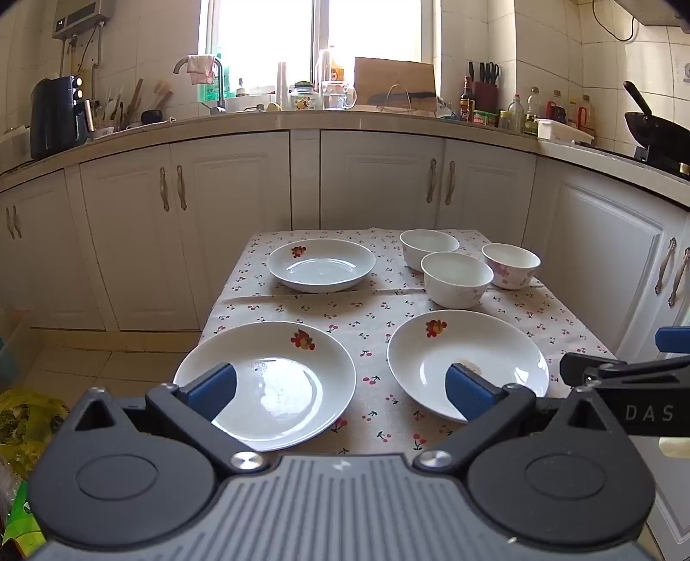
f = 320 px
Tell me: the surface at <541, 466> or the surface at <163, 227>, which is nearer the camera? The surface at <541, 466>.
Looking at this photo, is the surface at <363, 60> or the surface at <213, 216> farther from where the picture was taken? The surface at <363, 60>.
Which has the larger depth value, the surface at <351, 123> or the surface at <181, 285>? The surface at <181, 285>.
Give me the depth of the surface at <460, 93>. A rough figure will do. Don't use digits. Forty-seven inches.
